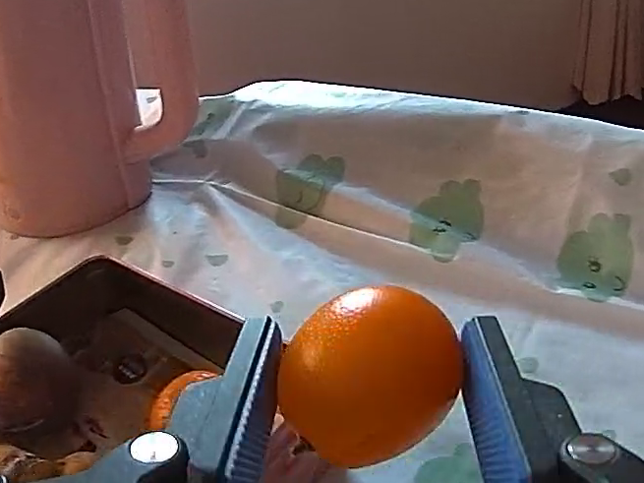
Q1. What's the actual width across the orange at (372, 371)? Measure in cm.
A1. The estimated width of the orange at (372, 371) is 3.6 cm.

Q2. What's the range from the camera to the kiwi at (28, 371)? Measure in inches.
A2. Along the camera's viewing axis, the kiwi at (28, 371) is 8.5 in out.

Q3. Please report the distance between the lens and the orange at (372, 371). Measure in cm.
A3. The range from the camera to the orange at (372, 371) is 10.4 cm.

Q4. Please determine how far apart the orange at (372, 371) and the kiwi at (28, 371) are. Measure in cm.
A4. The distance of the orange at (372, 371) from the kiwi at (28, 371) is about 18.8 cm.

